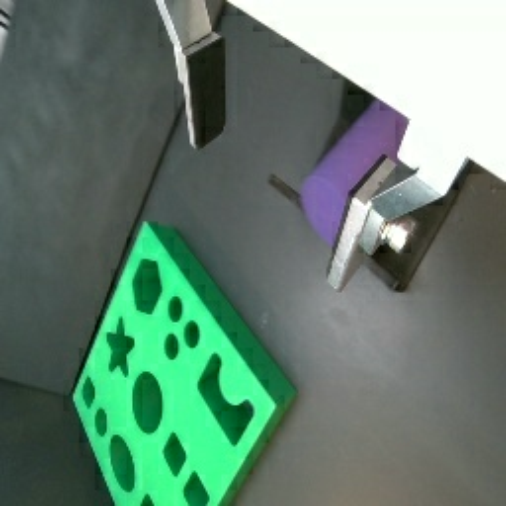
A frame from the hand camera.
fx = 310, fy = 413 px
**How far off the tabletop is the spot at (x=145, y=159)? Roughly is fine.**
20 mm

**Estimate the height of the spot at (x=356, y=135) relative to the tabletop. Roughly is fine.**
79 mm

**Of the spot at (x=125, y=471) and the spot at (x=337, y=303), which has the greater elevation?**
the spot at (x=125, y=471)

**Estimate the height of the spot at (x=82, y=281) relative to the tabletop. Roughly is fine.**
35 mm

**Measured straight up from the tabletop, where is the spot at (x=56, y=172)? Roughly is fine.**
92 mm

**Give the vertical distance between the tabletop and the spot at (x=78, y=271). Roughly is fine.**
42 mm

